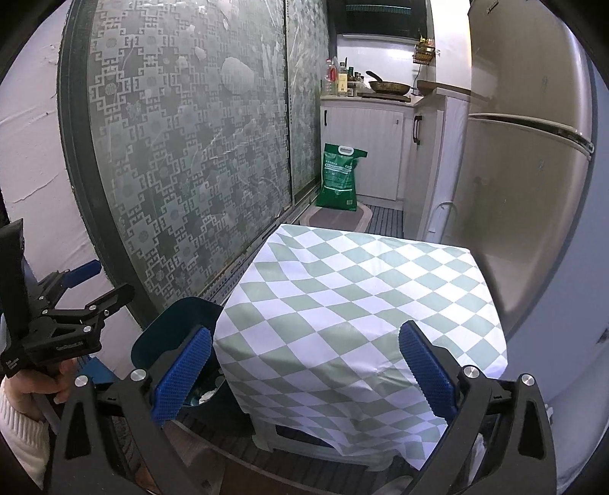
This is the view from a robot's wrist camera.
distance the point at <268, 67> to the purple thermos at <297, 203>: Not found
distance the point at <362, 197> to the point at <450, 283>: 139.1cm
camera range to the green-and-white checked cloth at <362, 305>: 24.3cm
